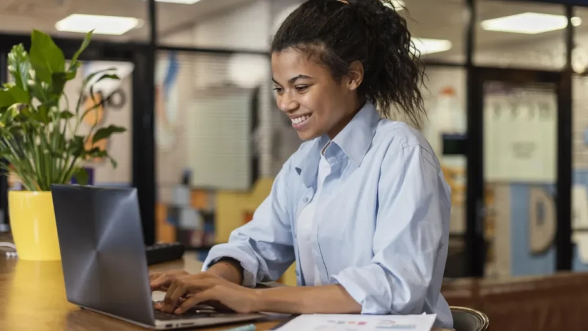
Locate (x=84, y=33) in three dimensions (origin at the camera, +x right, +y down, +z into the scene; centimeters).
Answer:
(-127, -80, 471)

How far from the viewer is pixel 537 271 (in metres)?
6.16

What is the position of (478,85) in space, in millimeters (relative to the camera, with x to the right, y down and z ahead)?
(1389, -604, 5848)

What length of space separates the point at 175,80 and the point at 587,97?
3.43 metres

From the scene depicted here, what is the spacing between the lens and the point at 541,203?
6188mm

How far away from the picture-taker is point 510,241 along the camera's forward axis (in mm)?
6051

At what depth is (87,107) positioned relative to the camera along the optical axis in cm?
473

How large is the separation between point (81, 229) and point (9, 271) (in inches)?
28.0

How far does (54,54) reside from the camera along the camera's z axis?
2156 millimetres

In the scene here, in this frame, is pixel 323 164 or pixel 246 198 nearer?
pixel 323 164

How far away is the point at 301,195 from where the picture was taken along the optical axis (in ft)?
5.57

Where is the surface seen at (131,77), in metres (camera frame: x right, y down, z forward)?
(-1.02, -0.55, 4.89)

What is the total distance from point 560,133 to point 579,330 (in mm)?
3994

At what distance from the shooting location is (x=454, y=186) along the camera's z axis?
5895mm

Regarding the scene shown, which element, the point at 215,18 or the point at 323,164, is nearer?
the point at 323,164

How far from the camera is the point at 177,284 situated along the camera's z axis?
4.27ft

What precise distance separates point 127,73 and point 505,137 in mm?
2924

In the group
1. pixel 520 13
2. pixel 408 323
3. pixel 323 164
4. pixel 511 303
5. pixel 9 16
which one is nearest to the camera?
pixel 408 323

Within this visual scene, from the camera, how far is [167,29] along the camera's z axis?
4.91m

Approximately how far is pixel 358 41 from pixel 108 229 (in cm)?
67

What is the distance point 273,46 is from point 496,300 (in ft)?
3.90

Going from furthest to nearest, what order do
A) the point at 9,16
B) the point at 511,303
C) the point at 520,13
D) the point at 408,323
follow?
the point at 520,13 → the point at 9,16 → the point at 511,303 → the point at 408,323

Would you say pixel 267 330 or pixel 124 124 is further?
pixel 124 124
